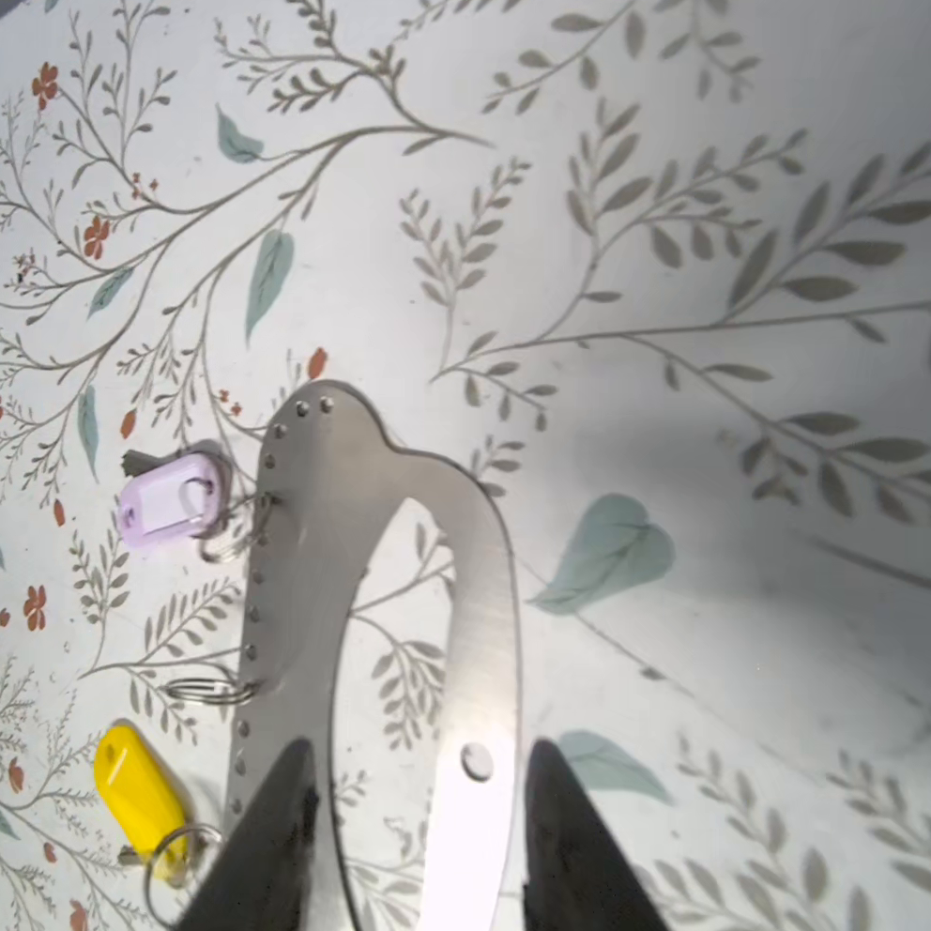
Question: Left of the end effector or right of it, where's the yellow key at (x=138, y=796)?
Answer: Left.

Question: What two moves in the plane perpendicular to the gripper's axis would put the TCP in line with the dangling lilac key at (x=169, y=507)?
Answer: 3 inches left, 1 inch down.

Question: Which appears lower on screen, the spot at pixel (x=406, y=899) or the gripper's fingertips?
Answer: In the picture, the spot at pixel (x=406, y=899) appears lower than the gripper's fingertips.

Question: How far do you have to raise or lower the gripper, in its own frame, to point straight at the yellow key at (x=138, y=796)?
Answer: Move 4 inches down.

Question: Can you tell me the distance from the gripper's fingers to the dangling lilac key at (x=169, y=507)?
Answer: 5 inches.

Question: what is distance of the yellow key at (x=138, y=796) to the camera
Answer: 8 inches.

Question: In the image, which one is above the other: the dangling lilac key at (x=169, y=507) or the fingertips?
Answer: The dangling lilac key at (x=169, y=507) appears above the fingertips in the image.

